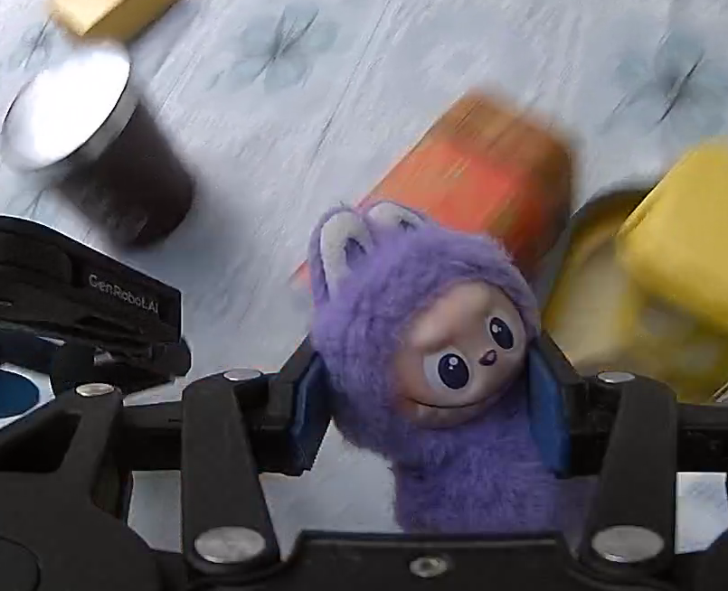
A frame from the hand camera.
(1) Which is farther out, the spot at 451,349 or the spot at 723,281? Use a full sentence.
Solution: Between the spot at 451,349 and the spot at 723,281, the one lying at greater depth is the spot at 723,281.
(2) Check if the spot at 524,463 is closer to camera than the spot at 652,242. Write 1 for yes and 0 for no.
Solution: 1
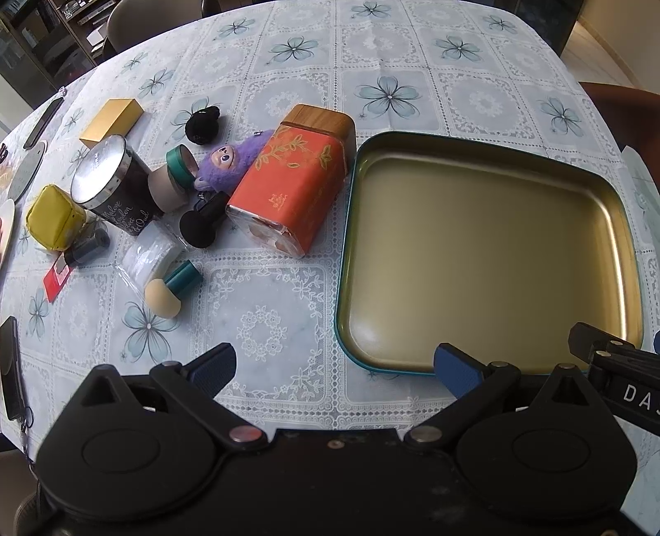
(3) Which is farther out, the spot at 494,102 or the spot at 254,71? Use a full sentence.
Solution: Between the spot at 494,102 and the spot at 254,71, the one lying at greater depth is the spot at 254,71.
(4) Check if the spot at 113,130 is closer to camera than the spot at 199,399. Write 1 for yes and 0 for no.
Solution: 0
